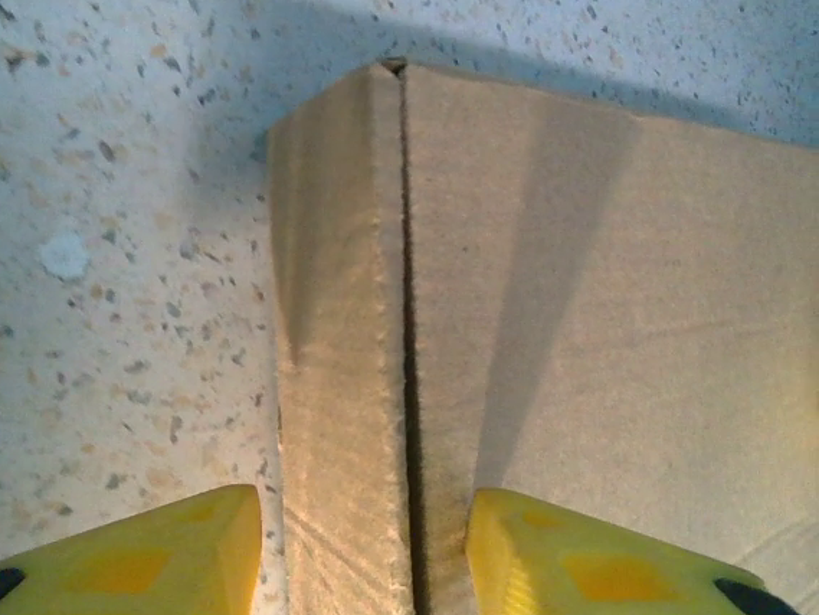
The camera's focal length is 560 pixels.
Prompt: Side offset from my fingertips to the cardboard box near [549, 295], in mm?
Response: The horizontal offset in the image from the tool tip to the cardboard box is 34mm to the right.

Prompt: how far forward along the gripper's pointing direction is the cardboard box relative to the finger tips
In mm, please.
Response: The along-axis distance from the fingertips to the cardboard box works out to 27mm.

